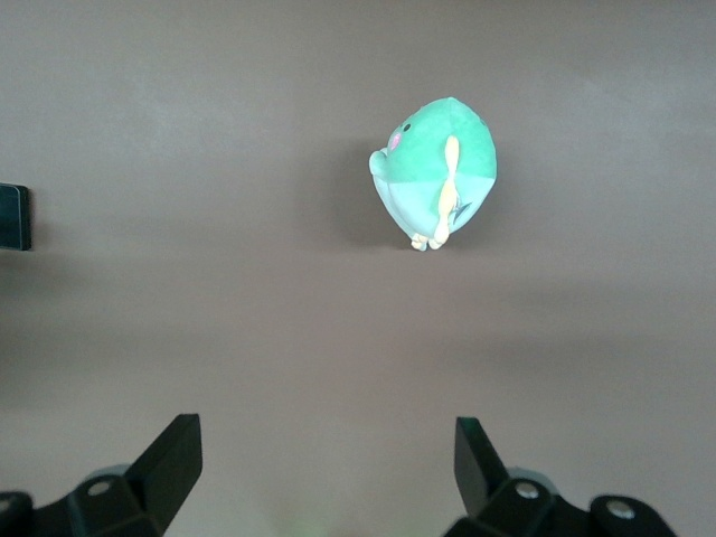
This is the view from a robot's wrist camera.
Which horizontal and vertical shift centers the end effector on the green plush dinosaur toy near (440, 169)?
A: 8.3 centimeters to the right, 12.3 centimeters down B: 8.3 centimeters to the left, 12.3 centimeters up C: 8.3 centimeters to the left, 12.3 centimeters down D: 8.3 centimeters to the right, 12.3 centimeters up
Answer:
D: 8.3 centimeters to the right, 12.3 centimeters up
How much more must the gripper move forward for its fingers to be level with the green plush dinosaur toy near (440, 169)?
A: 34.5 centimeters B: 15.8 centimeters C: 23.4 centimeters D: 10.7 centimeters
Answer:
C: 23.4 centimeters
